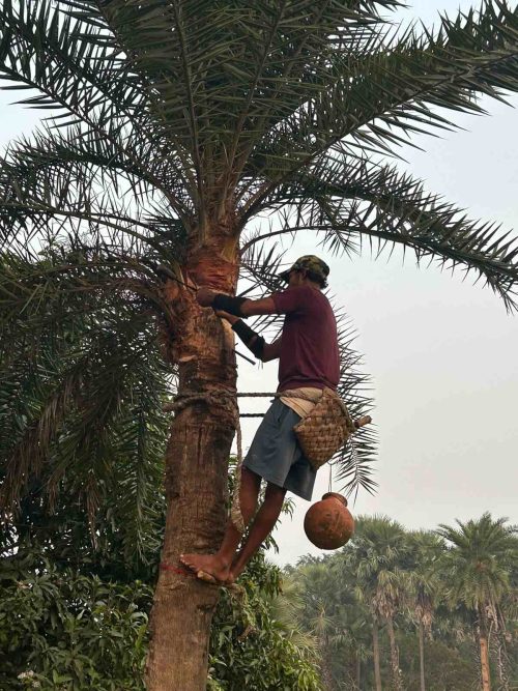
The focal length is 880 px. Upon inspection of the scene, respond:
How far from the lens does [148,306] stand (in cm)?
629

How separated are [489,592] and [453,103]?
33.6 meters

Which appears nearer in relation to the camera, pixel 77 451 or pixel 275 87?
pixel 275 87

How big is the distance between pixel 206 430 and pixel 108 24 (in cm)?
238

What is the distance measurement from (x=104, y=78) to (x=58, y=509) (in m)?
4.95

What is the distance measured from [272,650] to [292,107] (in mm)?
6149

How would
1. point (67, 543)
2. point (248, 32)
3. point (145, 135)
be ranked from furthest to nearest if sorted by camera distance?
point (67, 543)
point (145, 135)
point (248, 32)

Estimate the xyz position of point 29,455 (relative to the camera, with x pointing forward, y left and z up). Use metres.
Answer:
(7.25, 1.89, -0.90)

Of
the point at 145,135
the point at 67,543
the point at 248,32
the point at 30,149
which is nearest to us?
the point at 248,32

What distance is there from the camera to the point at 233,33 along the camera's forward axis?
525 centimetres

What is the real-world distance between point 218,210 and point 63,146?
1757 millimetres

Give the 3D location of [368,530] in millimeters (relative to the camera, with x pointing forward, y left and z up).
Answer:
(47562, -5902, -10014)

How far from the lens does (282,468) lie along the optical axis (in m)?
4.82

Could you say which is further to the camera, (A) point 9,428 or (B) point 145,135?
(A) point 9,428

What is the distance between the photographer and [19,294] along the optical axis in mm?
5656

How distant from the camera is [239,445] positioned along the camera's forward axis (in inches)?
205

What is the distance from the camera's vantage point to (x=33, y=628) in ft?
26.0

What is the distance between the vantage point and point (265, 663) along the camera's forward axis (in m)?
9.54

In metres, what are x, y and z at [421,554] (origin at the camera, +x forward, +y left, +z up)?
(48.75, -8.97, -11.58)

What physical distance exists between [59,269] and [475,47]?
293 cm

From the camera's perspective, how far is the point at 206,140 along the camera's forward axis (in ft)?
18.8

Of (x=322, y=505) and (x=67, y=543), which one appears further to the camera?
(x=67, y=543)

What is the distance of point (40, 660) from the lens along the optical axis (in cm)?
798
